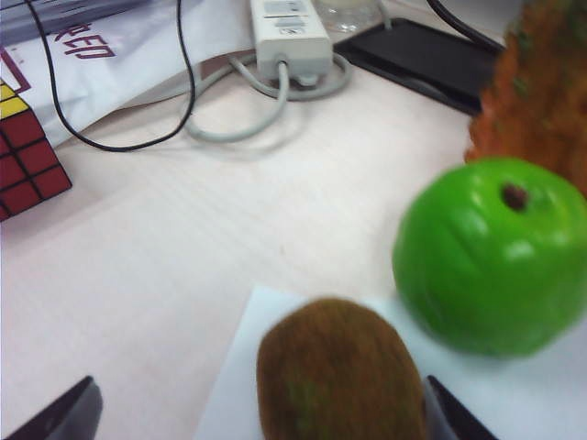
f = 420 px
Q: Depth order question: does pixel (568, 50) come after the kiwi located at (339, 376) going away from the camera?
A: Yes.
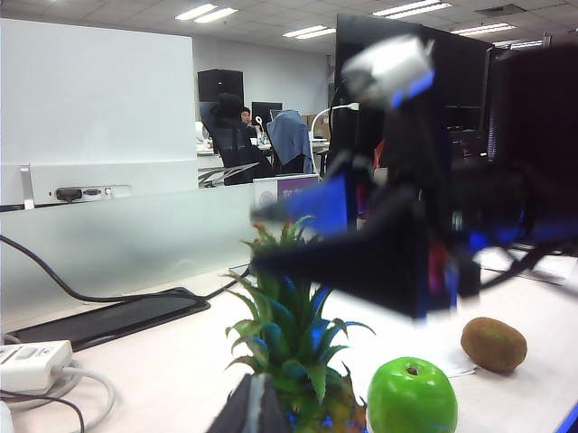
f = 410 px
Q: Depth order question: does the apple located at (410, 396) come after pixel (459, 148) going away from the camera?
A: No.
